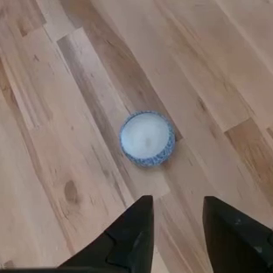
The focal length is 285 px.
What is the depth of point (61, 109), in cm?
38.7
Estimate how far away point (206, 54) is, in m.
0.37
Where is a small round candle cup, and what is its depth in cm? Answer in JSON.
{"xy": [147, 138], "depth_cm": 32.3}
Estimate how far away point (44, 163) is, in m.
0.37
